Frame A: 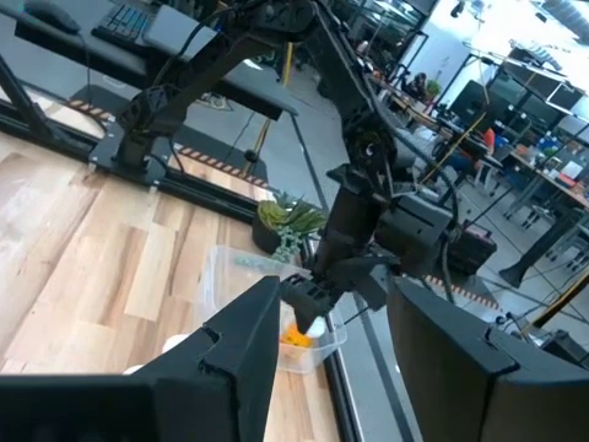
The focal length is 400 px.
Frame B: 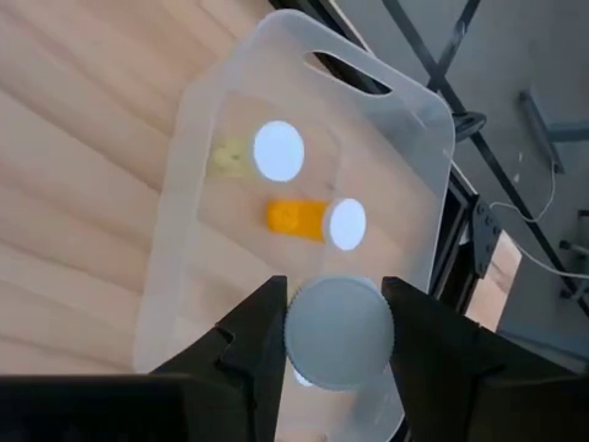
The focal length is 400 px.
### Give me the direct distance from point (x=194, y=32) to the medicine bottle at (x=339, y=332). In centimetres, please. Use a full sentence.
The distance separating point (x=194, y=32) and the medicine bottle at (x=339, y=332) is roughly 19 centimeters.

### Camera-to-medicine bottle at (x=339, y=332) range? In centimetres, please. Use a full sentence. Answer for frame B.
The camera is separated from the medicine bottle at (x=339, y=332) by 9 centimeters.

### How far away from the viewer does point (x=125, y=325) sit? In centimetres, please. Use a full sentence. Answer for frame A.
From where the picture was taken, point (x=125, y=325) is about 48 centimeters away.

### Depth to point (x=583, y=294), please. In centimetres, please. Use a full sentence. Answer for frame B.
In camera coordinates, point (x=583, y=294) has a depth of 251 centimeters.

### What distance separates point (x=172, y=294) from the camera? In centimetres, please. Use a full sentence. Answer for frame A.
The camera is separated from point (x=172, y=294) by 56 centimeters.

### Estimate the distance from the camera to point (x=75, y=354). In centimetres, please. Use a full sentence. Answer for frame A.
As far as I can tell, point (x=75, y=354) is 42 centimeters from the camera.

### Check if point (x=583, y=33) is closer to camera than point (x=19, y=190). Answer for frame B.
no

